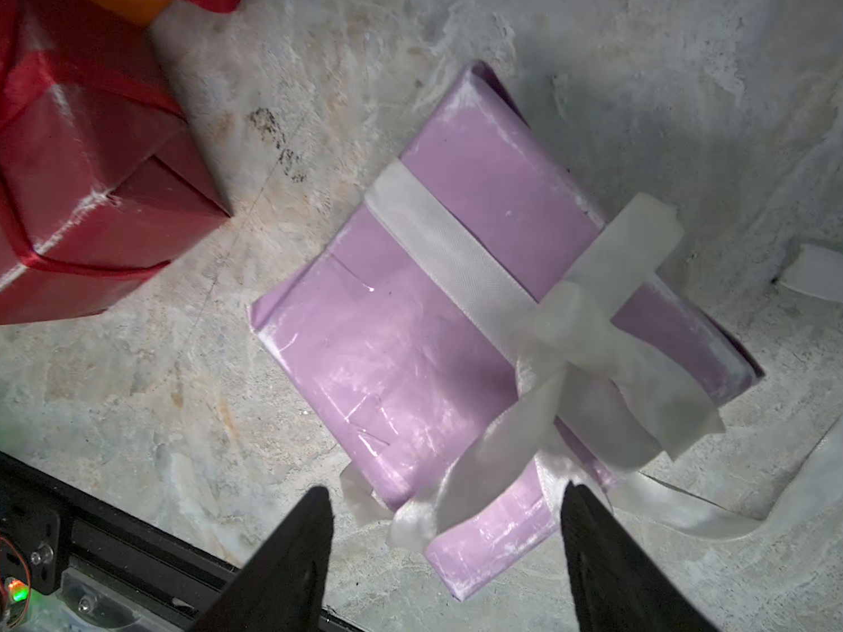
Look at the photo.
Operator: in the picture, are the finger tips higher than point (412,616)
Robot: Yes
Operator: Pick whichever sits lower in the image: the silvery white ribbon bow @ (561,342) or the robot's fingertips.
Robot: The robot's fingertips
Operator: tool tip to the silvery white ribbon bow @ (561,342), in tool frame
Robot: Right 40 mm, then up 18 mm, then forward 43 mm
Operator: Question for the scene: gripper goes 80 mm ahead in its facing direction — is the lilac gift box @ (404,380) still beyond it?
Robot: No
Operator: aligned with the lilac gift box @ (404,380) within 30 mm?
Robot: Yes
